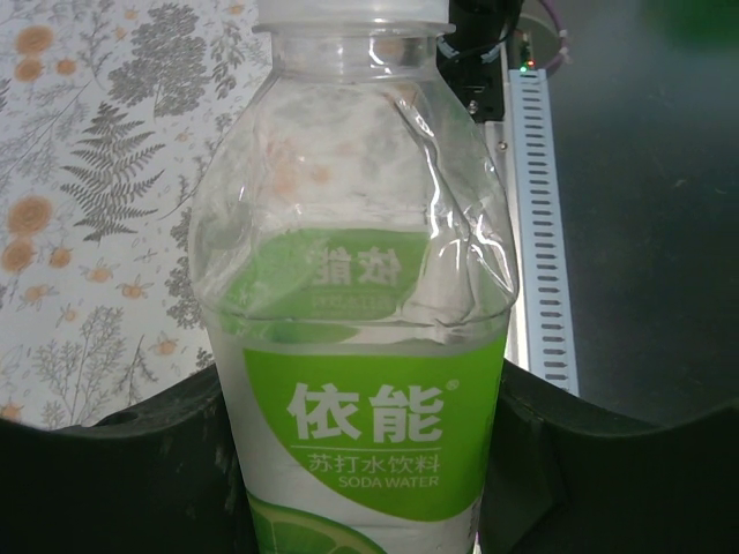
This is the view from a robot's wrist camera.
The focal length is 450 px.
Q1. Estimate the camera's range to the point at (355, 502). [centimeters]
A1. Looks like 8.1 cm.

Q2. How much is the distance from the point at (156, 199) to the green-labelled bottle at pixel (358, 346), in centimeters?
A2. approx 42.1 cm

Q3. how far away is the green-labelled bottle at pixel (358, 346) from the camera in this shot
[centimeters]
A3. I'd estimate 6.9 cm.

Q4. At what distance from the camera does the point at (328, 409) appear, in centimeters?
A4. Somewhere near 7.4 cm.

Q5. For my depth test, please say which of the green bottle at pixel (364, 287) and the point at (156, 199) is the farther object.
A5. The point at (156, 199) is further away.

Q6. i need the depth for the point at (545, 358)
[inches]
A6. 15.3 in from the camera.

